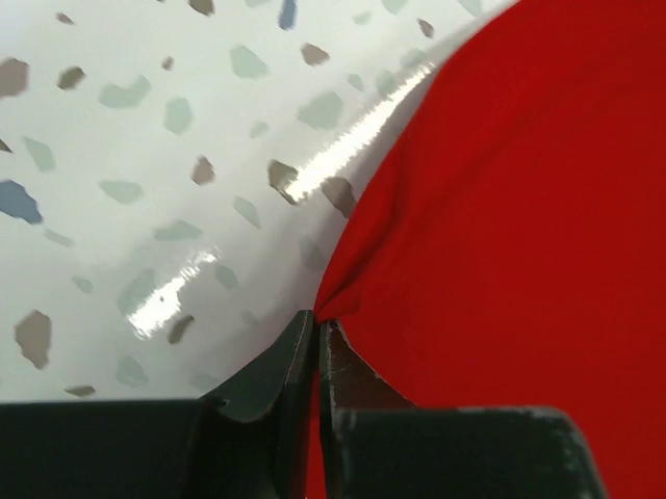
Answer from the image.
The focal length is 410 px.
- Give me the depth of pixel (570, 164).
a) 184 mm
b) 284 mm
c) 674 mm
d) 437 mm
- a
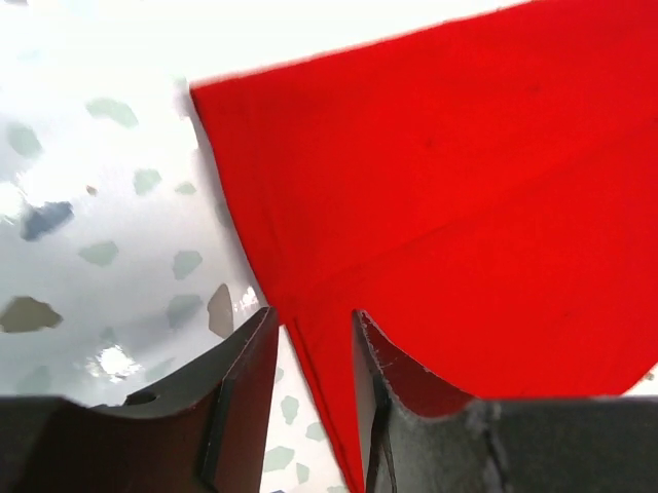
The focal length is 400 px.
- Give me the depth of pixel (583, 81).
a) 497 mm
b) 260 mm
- b
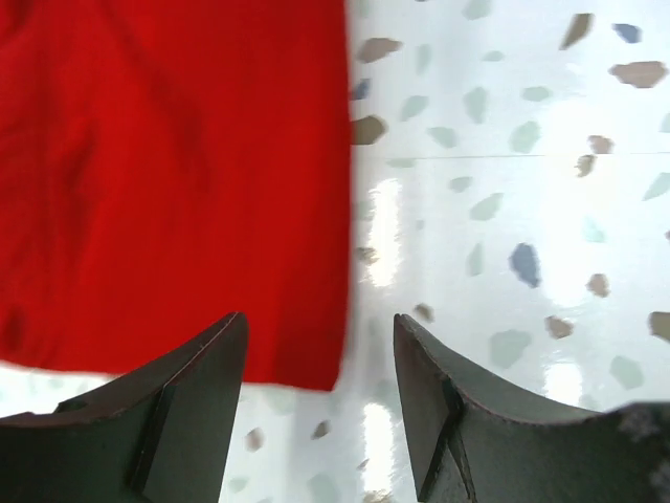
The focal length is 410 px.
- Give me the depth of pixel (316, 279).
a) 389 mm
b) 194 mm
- b
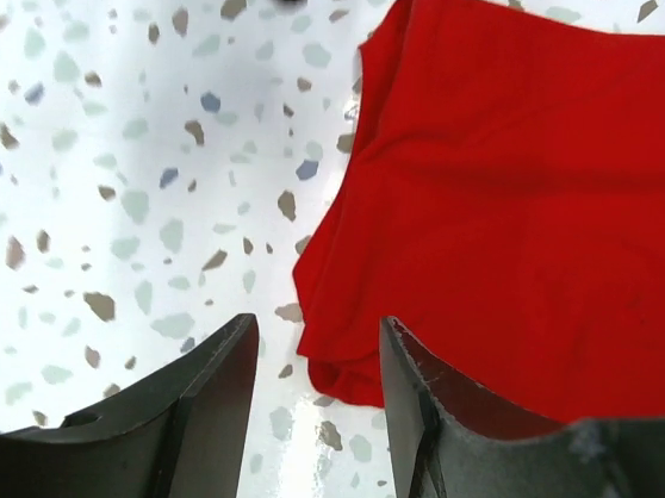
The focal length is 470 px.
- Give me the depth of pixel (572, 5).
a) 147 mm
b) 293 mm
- b
